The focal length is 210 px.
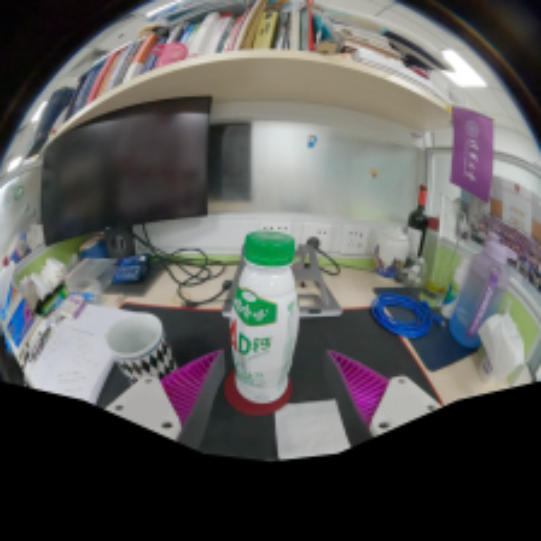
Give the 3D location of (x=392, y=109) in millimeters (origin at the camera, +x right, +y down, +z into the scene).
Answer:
(310, -410, 345)

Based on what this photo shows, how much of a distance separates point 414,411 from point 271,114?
62.4 cm

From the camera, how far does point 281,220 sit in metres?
0.557

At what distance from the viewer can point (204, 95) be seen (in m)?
0.357

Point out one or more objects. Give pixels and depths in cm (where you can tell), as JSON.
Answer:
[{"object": "white bottle", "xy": [264, 320], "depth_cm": 15.4}, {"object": "table", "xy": [228, 435], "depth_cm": 18.1}, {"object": "blue coil", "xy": [406, 310], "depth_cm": 41.1}, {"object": "dark monitor", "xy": [121, 170], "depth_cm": 37.2}, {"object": "clear bottle", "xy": [476, 291]}, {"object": "shelf", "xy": [245, 68]}]

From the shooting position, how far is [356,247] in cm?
59.6

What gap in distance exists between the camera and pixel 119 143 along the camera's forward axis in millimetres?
335

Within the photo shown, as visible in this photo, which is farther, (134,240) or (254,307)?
(134,240)

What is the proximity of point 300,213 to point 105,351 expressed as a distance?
578mm

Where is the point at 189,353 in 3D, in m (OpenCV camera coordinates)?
(-0.130, 0.133, 0.296)

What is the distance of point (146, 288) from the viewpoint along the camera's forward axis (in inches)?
17.70

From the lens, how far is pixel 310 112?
17.72 inches

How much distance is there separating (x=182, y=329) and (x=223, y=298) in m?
0.127

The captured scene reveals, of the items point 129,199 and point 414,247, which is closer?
point 129,199

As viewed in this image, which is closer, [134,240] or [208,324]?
[208,324]

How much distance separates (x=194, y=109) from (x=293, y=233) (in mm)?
428

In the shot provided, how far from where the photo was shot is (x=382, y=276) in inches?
21.88

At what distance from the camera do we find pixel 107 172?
356 mm
